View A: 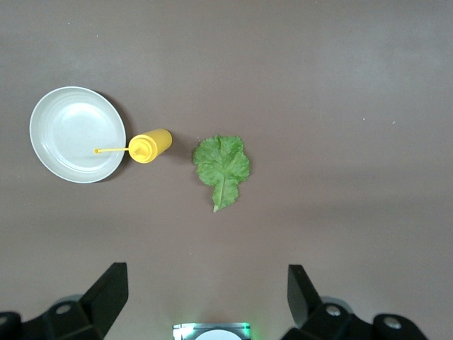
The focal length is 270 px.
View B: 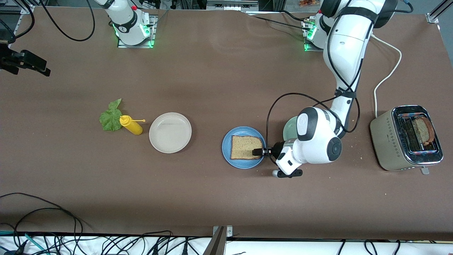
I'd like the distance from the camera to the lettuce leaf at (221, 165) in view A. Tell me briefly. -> About 22.9 in from the camera.
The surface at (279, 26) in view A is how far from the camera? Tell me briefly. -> Roughly 21.1 in.
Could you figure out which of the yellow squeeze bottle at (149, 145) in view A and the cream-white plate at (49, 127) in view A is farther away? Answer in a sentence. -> The cream-white plate is further away.
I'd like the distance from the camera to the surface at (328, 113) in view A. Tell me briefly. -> Looks like 22.5 in.
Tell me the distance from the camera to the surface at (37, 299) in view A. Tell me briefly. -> 26.5 in.
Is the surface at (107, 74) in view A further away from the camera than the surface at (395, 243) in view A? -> No
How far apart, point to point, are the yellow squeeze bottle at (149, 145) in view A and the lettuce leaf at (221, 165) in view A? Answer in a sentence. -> I'd say 7.3 in.
